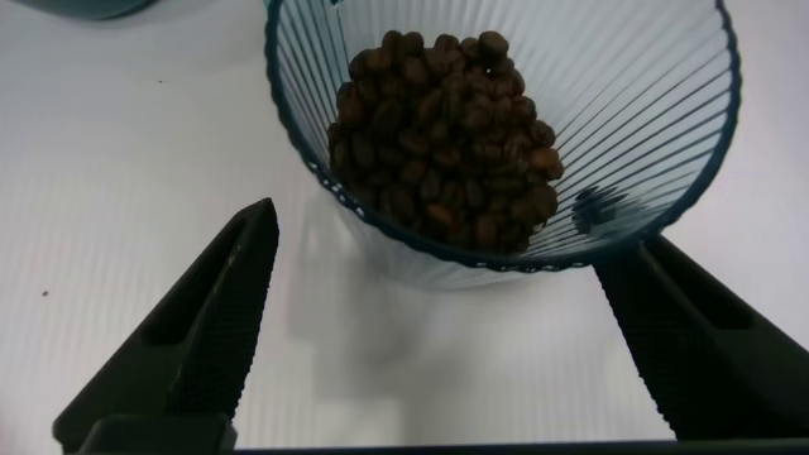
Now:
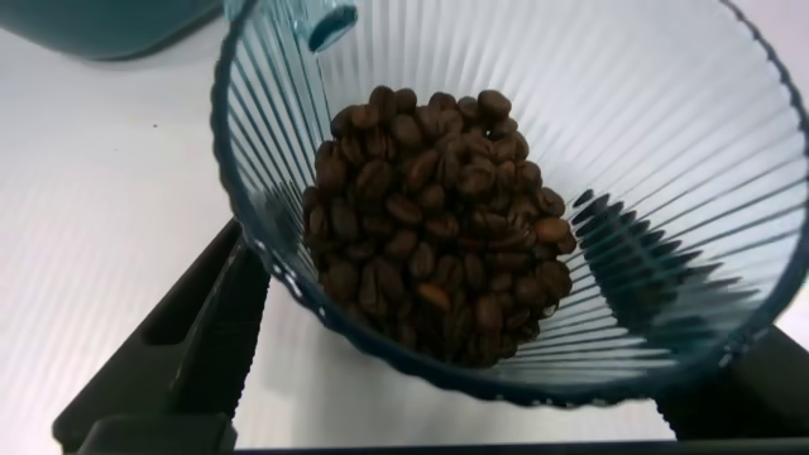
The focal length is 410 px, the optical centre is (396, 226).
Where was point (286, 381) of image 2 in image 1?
[310, 304]
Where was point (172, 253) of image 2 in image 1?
[196, 201]
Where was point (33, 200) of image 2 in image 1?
[61, 161]
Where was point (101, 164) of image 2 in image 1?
[117, 124]
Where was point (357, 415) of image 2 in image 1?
[373, 328]
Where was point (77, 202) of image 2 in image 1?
[102, 161]
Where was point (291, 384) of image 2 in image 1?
[315, 307]
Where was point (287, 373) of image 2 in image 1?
[311, 298]
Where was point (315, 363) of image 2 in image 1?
[334, 288]
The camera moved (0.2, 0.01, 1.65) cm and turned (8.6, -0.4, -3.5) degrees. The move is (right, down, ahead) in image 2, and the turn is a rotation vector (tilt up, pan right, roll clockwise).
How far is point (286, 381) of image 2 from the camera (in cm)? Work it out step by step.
Same point in image 1: (310, 304)
Lens distortion: small
Without the rotation = (310, 304) rotated by (-8.6, 0.4, 3.5) degrees = (303, 364)
Parallax in x = 303 − 286 = 17 px
Pixels from centre = 303 − 396 = -93 px
Depth = (focal length × move right − pixels from centre × move ahead) / parallax = (410 × 0.2 − (-93) × 1.65) / 17 = (82 − (-153.45)) / 17 = 235.45 / 17 = 13.8 cm
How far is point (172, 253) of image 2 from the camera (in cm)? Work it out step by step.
Same point in image 1: (196, 201)
Lens distortion: small
Without the rotation = (196, 201) rotated by (-8.6, 0.4, 3.5) degrees = (200, 251)
Parallax in x = 200 − 172 = 28 px
Pixels from centre = 200 − 396 = -196 px
Depth = (focal length × move right − pixels from centre × move ahead) / parallax = (410 × 0.2 − (-196) × 1.65) / 28 = (82 − (-323.4)) / 28 = 405.4 / 28 = 14.5 cm
